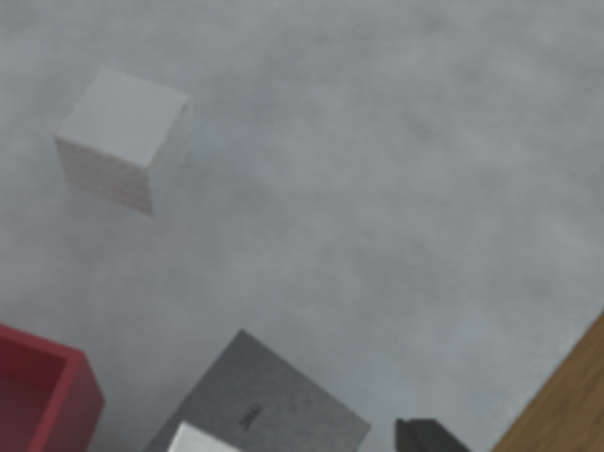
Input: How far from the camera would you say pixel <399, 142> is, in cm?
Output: It's roughly 42.9 cm from the lens.
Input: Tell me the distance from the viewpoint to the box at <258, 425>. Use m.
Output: It's 0.262 m away.
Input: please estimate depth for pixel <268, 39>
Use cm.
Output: Maybe 45.9 cm.
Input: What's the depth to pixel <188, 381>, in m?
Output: Looks like 0.332 m.
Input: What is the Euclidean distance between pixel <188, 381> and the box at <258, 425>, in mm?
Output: Best guess: 82 mm.
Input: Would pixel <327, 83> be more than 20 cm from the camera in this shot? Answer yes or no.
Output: yes
